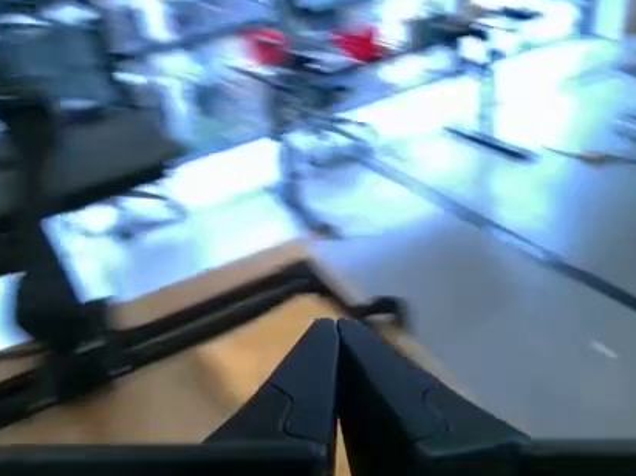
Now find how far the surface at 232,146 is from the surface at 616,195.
8 ft
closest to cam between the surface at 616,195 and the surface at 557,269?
The surface at 557,269.
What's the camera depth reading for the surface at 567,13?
It's roughly 14 ft from the lens.
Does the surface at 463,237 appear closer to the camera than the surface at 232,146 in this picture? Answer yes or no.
Yes.
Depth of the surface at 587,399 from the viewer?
Depth: 5 ft.
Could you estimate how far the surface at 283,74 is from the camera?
Somewhere near 10 ft.
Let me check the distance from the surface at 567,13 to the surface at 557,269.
It comes to 10 ft.
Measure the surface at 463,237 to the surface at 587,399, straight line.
Estimated: 4 ft.
